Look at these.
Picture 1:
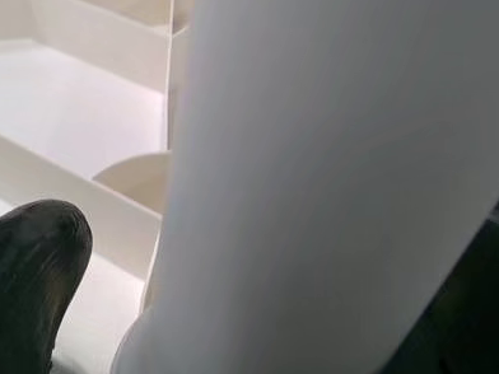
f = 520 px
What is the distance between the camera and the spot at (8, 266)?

66 millimeters.

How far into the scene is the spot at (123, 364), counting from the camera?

90 millimeters.

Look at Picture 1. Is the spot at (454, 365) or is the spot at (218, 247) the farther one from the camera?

The spot at (454, 365).

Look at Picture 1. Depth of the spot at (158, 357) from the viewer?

79 millimeters.

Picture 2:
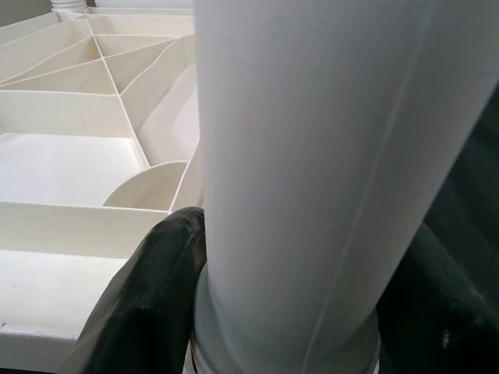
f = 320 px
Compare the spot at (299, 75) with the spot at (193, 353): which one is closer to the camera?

The spot at (299, 75).

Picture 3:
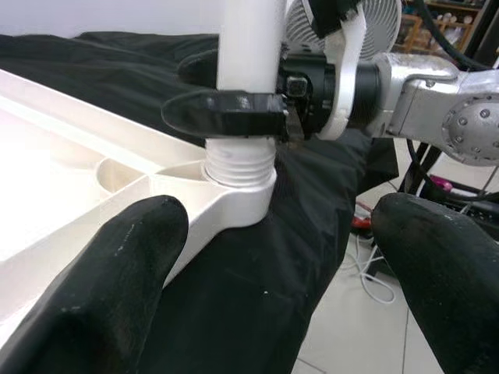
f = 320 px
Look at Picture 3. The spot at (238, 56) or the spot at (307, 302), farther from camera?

The spot at (307, 302).

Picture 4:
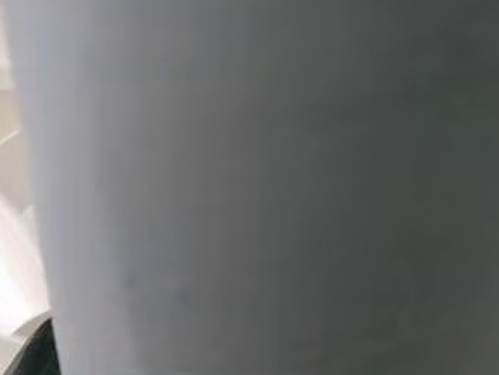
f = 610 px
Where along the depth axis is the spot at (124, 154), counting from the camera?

52 millimeters.

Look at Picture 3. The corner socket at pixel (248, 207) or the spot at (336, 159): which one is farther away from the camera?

The spot at (336, 159).

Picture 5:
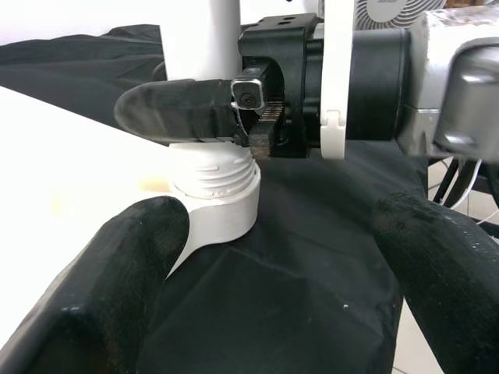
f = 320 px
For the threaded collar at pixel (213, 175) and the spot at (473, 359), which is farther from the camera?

The threaded collar at pixel (213, 175).

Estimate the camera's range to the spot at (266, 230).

233 millimeters.

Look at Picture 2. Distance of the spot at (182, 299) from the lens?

63 millimeters.

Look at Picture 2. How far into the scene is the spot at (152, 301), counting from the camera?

56 millimeters.

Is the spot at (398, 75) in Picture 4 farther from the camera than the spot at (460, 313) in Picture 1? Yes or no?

No.

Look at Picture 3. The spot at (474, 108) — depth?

200 millimeters.

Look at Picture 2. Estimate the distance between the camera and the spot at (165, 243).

66 millimeters.

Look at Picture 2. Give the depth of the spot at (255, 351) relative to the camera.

60 millimeters.

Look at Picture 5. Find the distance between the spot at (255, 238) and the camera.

228 millimeters.

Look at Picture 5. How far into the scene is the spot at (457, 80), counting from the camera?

102 millimeters.

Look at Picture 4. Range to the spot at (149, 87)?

50 millimeters.

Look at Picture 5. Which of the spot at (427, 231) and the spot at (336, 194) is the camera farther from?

The spot at (336, 194).

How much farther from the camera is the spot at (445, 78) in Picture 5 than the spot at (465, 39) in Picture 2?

63 millimeters.

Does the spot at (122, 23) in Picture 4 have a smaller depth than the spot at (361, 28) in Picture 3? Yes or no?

Yes.

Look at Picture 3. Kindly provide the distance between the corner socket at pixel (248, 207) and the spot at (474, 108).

161 millimeters.

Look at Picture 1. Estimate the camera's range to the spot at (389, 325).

64 millimeters.

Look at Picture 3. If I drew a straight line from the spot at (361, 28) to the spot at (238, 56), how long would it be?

73 millimeters.

